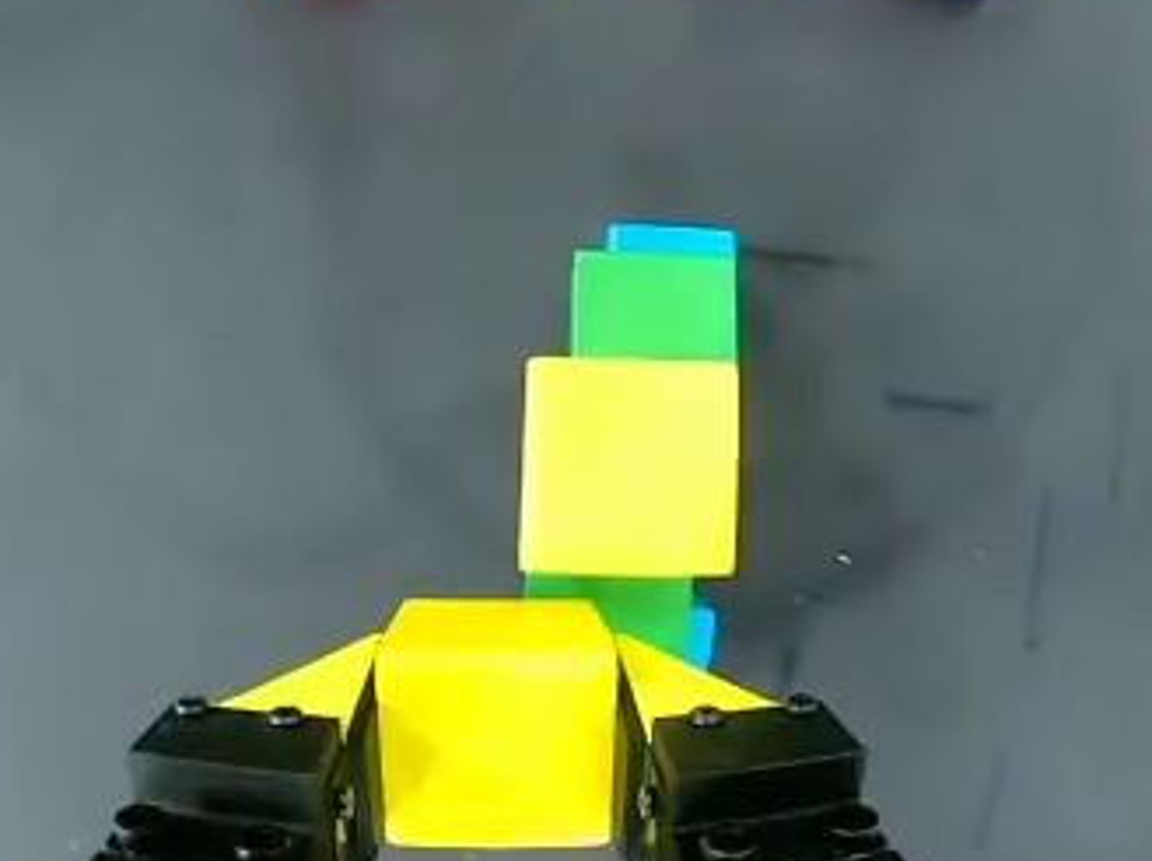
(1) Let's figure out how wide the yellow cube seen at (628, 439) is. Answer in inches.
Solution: 1.2 inches
